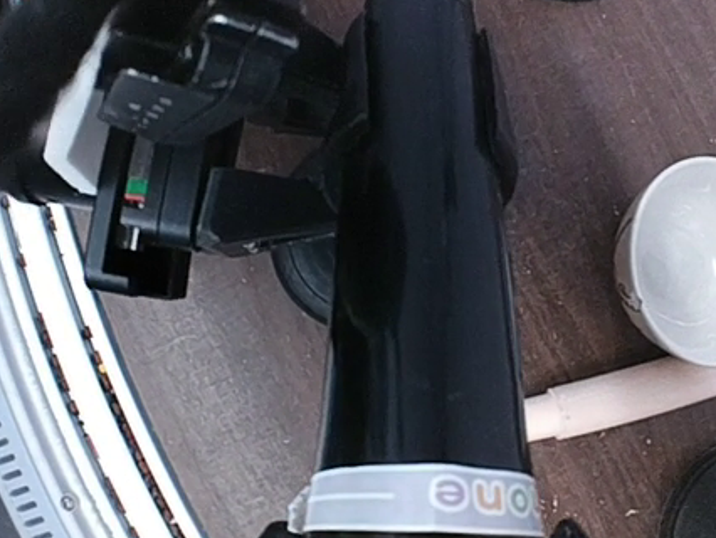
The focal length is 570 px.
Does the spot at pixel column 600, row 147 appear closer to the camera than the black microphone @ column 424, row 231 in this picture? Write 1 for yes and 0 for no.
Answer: 0
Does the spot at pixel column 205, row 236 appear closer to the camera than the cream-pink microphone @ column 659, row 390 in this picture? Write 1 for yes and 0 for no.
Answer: 1
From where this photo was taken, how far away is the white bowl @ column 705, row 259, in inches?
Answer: about 12.3 inches
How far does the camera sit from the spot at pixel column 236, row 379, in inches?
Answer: about 12.7 inches
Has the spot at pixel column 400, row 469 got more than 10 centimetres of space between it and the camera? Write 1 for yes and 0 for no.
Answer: 0
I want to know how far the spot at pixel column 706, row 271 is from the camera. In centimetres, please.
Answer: about 31.1 centimetres
